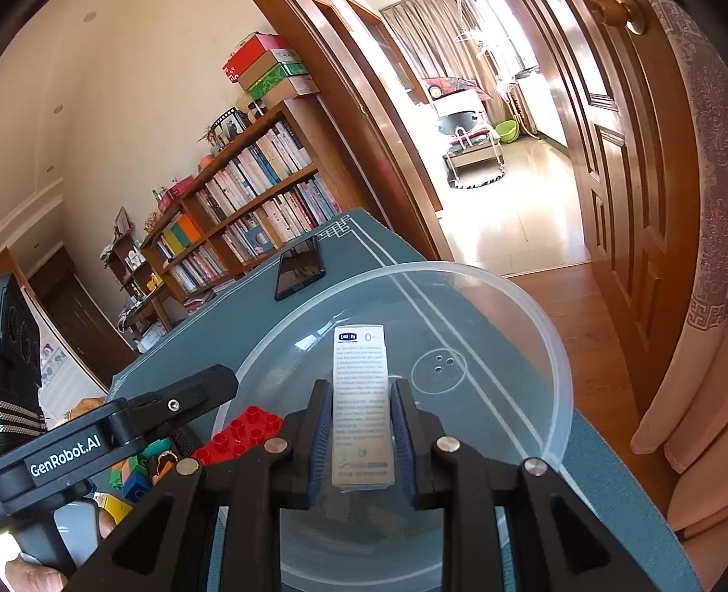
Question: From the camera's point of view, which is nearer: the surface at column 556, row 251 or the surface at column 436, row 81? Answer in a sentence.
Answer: Depth-wise, of the surface at column 556, row 251 and the surface at column 436, row 81, the nearer is the surface at column 556, row 251.

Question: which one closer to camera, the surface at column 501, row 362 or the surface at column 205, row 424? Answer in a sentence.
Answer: In the comparison between the surface at column 501, row 362 and the surface at column 205, row 424, the closer to the camera is the surface at column 501, row 362.

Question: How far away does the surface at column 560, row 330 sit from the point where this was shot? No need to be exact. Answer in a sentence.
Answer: In camera coordinates, the surface at column 560, row 330 has a depth of 37 inches.

